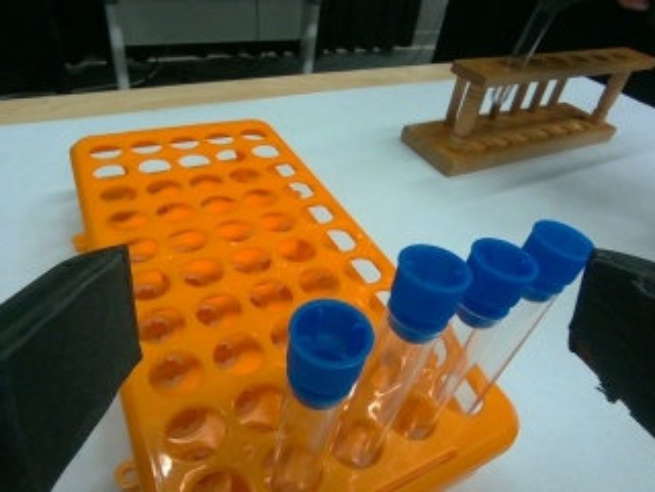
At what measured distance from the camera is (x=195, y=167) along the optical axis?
9.87 inches

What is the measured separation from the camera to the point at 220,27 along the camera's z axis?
5.512 ft

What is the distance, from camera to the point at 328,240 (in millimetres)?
218

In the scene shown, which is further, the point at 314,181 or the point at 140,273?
the point at 314,181

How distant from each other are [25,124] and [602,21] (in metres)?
1.237

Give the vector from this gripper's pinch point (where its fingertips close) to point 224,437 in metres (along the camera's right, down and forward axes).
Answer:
(-0.037, 0.052, 0.022)

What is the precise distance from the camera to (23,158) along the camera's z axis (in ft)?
1.024

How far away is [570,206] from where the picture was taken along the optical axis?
37.2 centimetres

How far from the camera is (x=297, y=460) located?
0.110m

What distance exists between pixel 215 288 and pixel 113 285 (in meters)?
0.106

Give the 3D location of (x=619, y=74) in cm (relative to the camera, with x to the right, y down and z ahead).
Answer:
(28.6, -16.8, 44.5)

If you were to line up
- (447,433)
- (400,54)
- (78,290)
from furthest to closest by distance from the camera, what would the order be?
(400,54) → (447,433) → (78,290)

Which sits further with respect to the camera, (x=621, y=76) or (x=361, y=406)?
(x=621, y=76)

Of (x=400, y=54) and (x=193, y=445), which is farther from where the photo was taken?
(x=400, y=54)

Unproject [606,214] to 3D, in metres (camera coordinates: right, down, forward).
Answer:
(0.228, -0.026, 0.370)

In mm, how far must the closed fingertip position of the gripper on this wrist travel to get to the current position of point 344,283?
82

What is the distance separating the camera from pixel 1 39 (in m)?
1.433

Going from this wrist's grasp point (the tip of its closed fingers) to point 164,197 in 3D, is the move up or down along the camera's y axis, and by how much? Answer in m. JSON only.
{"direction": "up", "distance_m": 0.032}

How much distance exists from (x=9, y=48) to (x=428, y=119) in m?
1.615

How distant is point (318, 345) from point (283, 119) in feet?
1.187

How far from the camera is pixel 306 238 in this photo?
8.44 inches

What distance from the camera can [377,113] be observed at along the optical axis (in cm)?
45.9

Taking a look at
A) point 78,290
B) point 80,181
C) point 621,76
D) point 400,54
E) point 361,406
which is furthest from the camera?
point 400,54

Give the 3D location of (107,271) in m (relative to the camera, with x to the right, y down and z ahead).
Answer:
(-0.038, 0.004, 0.075)

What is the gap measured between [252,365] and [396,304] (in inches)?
3.15

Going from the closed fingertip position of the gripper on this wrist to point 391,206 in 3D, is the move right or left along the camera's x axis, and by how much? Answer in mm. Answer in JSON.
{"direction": "right", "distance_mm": 42}

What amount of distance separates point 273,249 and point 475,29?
1.451 meters
